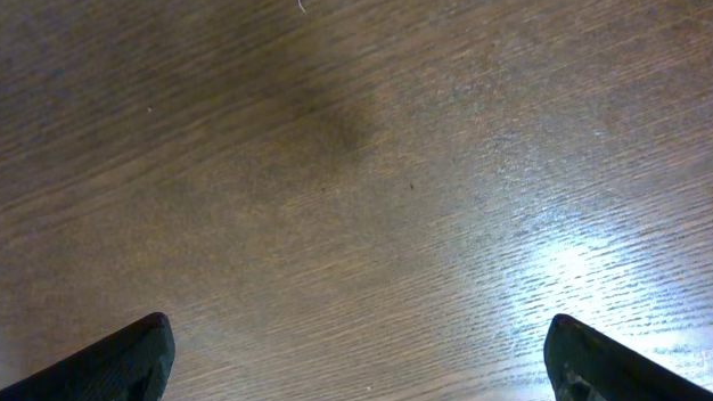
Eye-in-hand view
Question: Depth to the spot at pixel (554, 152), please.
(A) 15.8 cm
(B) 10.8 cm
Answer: A

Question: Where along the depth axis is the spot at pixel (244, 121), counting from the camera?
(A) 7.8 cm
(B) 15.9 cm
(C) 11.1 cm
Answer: B

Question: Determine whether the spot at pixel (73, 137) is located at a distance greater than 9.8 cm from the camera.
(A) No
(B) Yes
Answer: B

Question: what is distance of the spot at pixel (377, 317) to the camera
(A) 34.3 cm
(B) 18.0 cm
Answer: B

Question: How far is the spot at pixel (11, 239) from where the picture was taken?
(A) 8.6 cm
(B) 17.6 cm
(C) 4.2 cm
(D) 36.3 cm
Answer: B

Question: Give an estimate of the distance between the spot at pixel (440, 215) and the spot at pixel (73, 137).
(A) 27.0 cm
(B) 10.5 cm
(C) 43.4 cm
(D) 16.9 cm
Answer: D

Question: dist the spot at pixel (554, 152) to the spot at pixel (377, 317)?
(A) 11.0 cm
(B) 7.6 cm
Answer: A

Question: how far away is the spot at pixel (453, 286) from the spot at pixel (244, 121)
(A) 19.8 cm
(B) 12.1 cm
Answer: B

